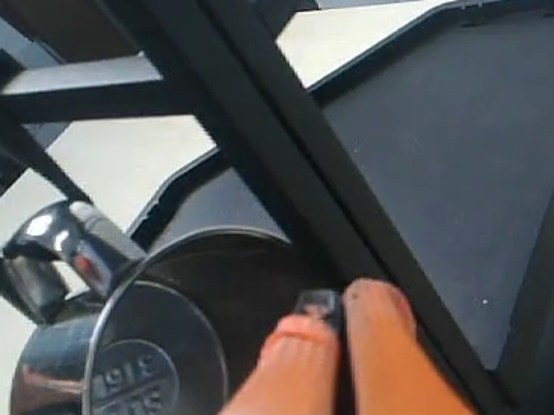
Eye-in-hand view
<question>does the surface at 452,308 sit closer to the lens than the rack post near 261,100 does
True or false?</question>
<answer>false</answer>
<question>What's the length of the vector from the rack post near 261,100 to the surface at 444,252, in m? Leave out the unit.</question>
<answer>0.133</answer>
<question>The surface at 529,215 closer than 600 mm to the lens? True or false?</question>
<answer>true</answer>
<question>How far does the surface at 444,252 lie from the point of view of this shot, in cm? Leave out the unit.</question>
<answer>27.5</answer>
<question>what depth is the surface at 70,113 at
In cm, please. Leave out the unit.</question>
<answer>21.2</answer>
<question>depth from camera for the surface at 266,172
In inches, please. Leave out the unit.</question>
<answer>6.8</answer>
